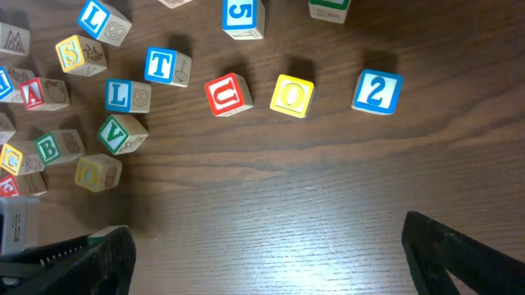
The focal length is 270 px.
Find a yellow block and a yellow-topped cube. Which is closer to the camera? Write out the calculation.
Yellow block: pixel (294, 89), depth ≈ 21.6 cm
Yellow-topped cube: pixel (79, 50), depth ≈ 26.3 cm
Comparison: 21.6 < 26.3
Answer: yellow block
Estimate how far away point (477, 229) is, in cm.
22.0
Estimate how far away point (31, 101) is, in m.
0.284
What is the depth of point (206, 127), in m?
0.270
